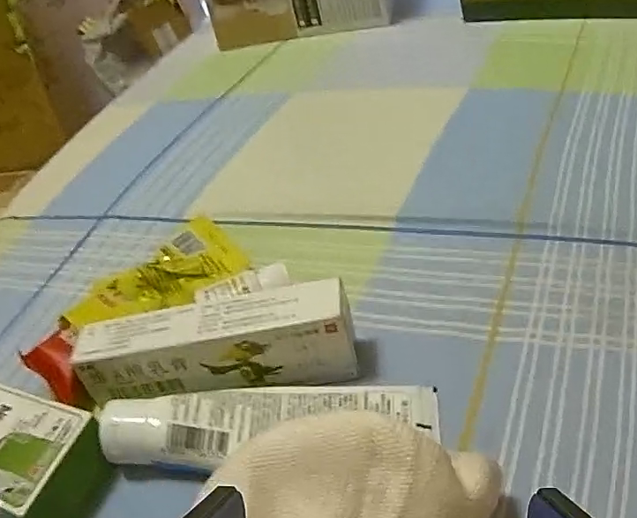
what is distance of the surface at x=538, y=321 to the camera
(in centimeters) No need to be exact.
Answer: 28 centimeters
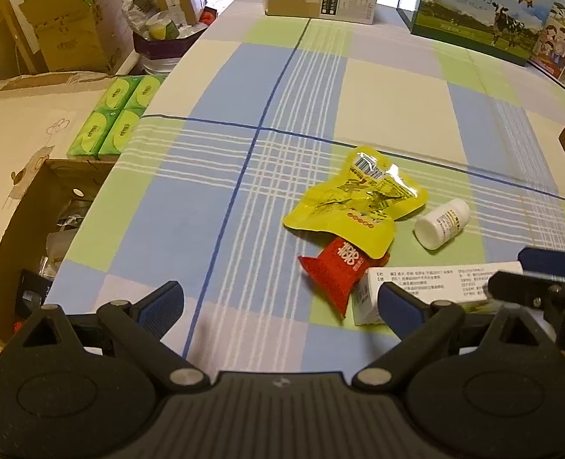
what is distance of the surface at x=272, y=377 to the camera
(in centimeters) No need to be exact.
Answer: 6 centimeters
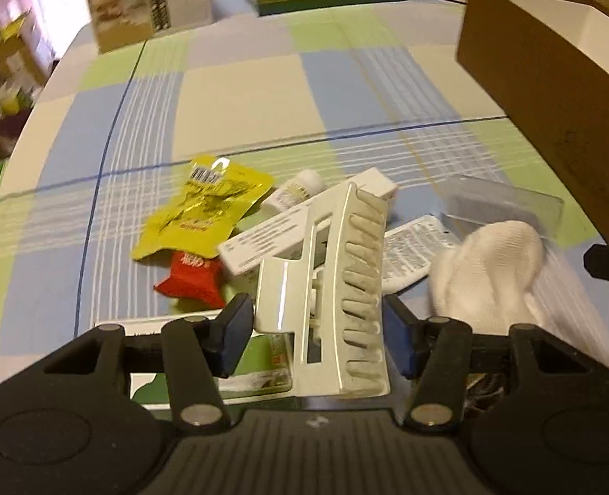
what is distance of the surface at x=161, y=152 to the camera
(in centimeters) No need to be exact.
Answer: 34 centimeters
